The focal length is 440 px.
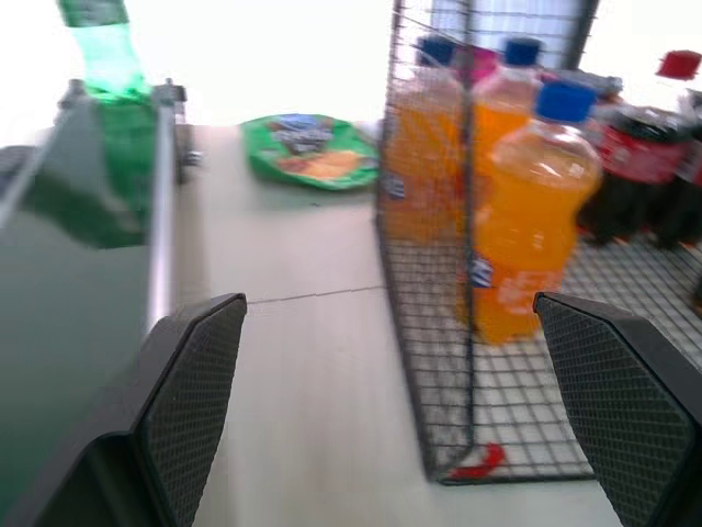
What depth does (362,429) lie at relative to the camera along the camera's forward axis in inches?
9.10

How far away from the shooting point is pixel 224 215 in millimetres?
401

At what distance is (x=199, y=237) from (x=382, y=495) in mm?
260

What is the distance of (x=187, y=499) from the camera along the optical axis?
0.224 feet

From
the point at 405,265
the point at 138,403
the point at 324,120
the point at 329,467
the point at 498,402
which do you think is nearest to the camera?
the point at 138,403

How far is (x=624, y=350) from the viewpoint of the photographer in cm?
7.1

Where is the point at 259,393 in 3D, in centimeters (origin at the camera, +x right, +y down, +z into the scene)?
(-5.3, 7.4, 24.9)

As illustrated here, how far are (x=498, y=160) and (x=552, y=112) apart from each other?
3.5 centimetres

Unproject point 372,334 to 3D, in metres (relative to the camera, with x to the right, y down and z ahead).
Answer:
(0.014, 0.046, 0.289)

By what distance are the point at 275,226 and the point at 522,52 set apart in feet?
0.770

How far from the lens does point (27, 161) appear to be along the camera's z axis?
1.166 ft

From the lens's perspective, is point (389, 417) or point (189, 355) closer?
point (189, 355)

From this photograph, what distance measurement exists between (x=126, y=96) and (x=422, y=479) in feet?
1.554

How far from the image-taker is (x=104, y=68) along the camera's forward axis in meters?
0.447

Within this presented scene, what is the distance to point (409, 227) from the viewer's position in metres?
0.364

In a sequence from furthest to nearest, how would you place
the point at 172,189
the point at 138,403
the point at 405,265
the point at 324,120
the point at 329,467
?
the point at 324,120, the point at 405,265, the point at 172,189, the point at 329,467, the point at 138,403

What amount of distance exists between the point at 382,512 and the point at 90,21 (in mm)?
493

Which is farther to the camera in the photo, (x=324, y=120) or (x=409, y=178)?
(x=324, y=120)

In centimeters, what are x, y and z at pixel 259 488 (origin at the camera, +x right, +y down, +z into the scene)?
(-4.3, 10.6, 20.3)

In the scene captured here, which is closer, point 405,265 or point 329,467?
point 329,467

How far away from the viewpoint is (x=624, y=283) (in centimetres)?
35.3

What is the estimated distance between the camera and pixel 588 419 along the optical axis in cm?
8.2

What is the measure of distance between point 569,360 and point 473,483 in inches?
5.85
